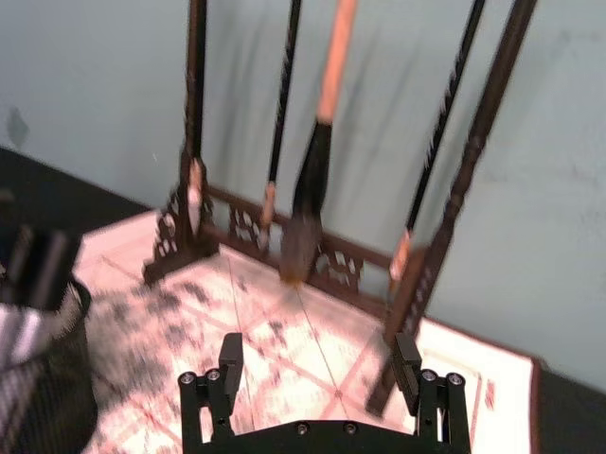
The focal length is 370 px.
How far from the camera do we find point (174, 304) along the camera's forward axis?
358 mm

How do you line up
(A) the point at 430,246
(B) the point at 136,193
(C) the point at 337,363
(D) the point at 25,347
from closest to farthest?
(D) the point at 25,347, (A) the point at 430,246, (C) the point at 337,363, (B) the point at 136,193

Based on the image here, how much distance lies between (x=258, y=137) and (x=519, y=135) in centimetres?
27.1

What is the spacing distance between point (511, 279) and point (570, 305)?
53 millimetres

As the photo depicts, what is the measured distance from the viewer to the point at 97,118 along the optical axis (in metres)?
0.557

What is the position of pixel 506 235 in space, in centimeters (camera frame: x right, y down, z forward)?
(19.3, 0.8, 34.8)

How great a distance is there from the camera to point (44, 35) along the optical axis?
1.806 ft

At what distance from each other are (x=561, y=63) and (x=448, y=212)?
0.542 feet

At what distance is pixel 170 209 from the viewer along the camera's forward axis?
373 millimetres

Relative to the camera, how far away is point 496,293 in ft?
1.201

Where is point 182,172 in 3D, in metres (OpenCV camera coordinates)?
(-0.116, -0.054, 0.365)

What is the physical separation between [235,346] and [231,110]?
0.351 m

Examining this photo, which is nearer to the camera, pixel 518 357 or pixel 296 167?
pixel 518 357

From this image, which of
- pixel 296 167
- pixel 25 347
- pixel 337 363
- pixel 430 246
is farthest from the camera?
pixel 296 167

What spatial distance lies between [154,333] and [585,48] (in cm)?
41.5

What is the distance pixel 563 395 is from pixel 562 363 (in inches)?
1.59

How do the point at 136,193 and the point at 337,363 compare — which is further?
the point at 136,193

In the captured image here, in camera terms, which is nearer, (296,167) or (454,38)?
(454,38)

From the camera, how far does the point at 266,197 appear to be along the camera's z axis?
1.036 feet

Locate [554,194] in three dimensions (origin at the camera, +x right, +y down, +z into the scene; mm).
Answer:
(220, -29, 321)

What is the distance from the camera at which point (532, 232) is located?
33.7 centimetres

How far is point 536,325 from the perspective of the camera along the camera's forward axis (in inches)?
14.03

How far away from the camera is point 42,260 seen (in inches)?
8.14
